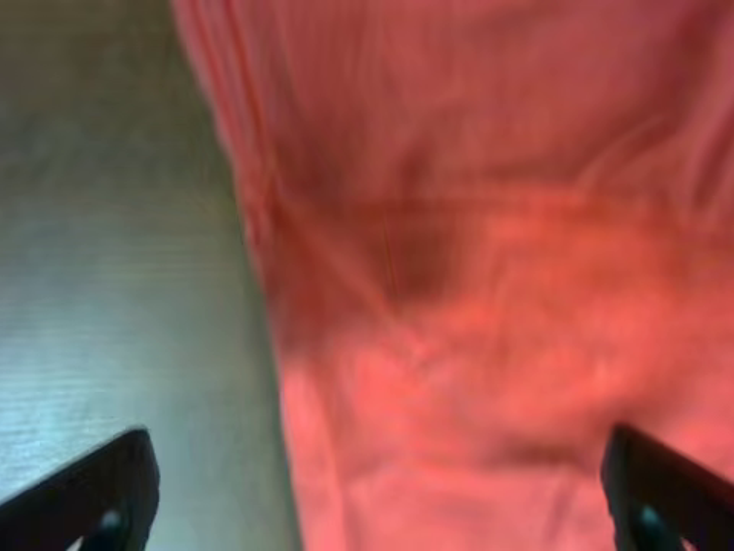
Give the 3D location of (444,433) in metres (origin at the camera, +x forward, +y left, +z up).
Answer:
(0.138, -0.022, -0.044)

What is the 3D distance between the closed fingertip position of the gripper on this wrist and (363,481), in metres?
0.053

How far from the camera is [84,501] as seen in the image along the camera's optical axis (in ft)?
0.243

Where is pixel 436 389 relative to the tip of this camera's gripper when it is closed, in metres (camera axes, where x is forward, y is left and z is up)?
(0.039, -0.016, 0.003)

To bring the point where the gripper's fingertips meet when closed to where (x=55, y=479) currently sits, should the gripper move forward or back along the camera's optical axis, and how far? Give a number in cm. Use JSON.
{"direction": "back", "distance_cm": 2.2}

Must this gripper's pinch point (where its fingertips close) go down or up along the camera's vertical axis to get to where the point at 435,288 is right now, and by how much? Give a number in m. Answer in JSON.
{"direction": "up", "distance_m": 0.031}

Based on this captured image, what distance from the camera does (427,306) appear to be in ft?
0.415

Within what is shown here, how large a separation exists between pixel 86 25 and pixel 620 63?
0.379 ft

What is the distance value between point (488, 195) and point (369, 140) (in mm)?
31

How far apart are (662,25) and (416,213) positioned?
68 mm

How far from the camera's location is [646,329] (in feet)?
0.427

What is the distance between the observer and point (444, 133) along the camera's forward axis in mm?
113

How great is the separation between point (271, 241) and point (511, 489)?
0.328ft

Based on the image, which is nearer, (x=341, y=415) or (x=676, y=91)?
(x=676, y=91)

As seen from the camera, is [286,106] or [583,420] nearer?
[286,106]

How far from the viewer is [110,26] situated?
0.343ft

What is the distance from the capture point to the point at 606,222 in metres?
0.121

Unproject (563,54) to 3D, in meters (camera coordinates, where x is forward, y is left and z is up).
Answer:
(0.109, -0.044, 0.049)

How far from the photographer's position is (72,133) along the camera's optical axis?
111 millimetres

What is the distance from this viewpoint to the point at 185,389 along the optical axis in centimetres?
13.1

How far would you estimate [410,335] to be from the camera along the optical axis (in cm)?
12.9

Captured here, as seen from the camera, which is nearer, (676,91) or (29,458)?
(676,91)

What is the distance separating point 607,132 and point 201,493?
144mm

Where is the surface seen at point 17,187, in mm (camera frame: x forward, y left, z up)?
(114, 79, 20)

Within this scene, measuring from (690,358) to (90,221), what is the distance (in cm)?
15.8
